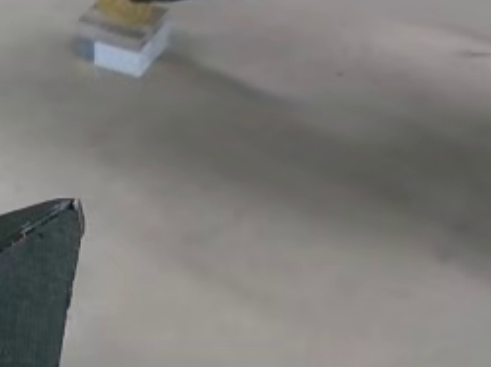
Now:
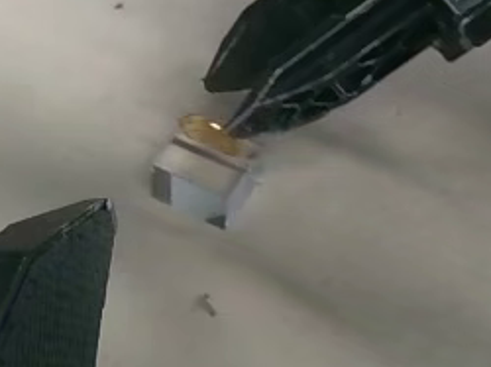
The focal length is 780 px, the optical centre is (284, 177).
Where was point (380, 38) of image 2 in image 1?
moved
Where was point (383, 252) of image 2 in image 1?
out of view
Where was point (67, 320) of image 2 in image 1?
on the gripper
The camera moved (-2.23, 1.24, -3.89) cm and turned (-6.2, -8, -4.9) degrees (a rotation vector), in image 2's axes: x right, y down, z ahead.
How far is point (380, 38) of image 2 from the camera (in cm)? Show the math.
Match in image 1: it moved, so can't triangulate
Estimated depth ≈ 22.8 cm
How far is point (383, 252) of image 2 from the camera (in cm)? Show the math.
Match in image 1: out of view, so can't triangulate
Estimated depth ≈ 26.4 cm
